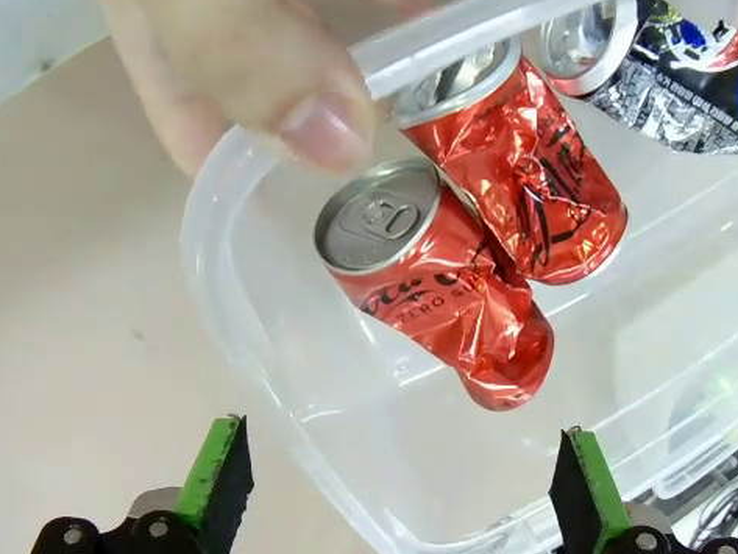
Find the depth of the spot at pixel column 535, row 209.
19.0 cm
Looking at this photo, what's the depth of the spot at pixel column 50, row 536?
8.7 cm
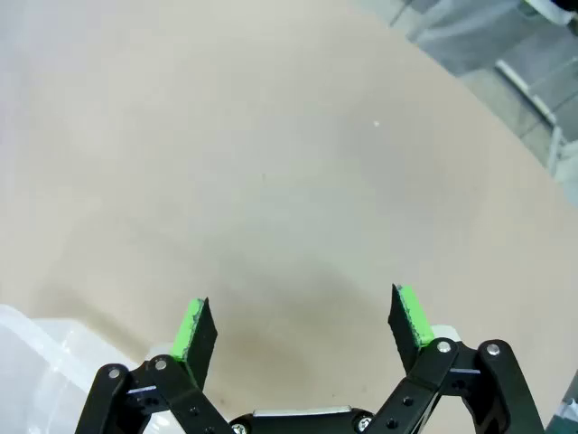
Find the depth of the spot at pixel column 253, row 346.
23.3 cm
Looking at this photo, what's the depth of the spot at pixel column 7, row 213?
21.5 cm
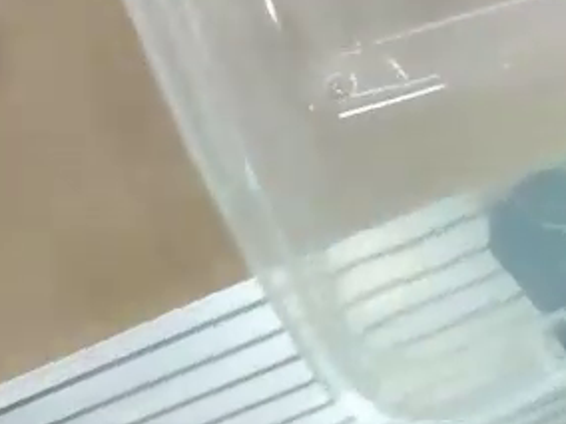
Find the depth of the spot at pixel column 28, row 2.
18.1 cm
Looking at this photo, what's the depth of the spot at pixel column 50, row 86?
19.6 cm
